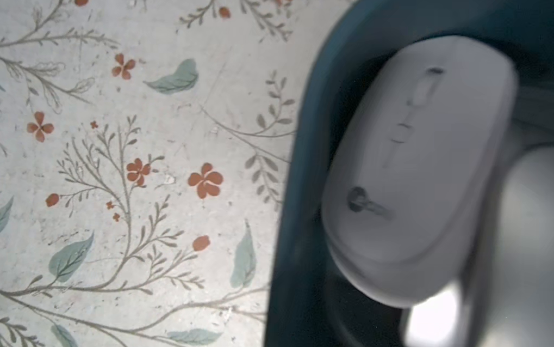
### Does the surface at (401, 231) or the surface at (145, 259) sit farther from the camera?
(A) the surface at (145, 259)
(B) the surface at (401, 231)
(A)

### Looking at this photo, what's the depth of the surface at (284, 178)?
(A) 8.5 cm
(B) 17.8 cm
(B)

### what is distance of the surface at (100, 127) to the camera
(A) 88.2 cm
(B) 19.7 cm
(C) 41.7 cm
(B)

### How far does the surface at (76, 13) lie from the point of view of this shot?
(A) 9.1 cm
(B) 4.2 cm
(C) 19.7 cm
(C)

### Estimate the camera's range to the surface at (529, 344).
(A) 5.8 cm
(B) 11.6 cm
(B)

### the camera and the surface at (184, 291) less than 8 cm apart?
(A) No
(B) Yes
(A)

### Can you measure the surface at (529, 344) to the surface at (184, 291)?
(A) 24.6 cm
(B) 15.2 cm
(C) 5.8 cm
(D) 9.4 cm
(B)

